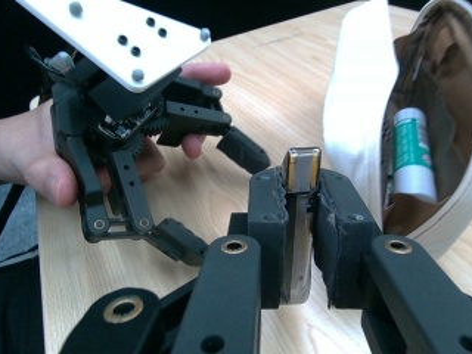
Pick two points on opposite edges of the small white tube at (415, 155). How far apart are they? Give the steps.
True size ≈ 2.3 cm
Edges: (393, 155), (429, 155)
Size in pixels = 429 - 393 = 36 px
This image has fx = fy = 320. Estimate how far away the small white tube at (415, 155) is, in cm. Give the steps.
Distance from the camera = focal length · true size / size in pixels = 320 · 2.3 / 36 = 20.4 cm
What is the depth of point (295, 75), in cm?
39.8
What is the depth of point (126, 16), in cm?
15.1
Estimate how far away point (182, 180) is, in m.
0.271
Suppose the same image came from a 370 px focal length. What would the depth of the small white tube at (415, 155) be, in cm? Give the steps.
Distance from the camera = focal length · true size / size in pixels = 370 · 2.3 / 36 = 23.6 cm
